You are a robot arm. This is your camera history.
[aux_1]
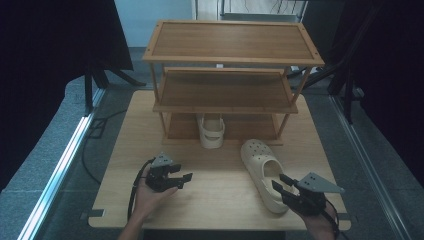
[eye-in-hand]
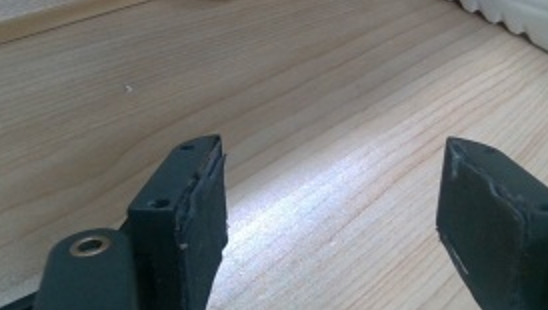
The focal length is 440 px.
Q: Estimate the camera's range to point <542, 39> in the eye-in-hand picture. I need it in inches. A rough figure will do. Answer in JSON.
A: {"result_in": 10}
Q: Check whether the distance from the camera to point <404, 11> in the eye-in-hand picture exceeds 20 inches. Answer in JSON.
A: {"result": false}
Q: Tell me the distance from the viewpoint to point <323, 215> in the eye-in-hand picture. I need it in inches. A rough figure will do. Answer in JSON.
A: {"result_in": 7}
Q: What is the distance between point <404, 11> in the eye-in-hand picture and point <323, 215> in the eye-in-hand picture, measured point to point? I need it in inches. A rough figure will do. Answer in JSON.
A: {"result_in": 6}
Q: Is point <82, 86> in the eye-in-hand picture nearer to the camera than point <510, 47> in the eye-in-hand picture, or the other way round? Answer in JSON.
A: {"result": "point <82, 86> in the eye-in-hand picture"}
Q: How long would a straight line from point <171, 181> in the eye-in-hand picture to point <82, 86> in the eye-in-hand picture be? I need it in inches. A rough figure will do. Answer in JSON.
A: {"result_in": 5}
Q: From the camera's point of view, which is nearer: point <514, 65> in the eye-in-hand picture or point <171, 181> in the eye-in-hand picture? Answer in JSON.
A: {"result": "point <171, 181> in the eye-in-hand picture"}
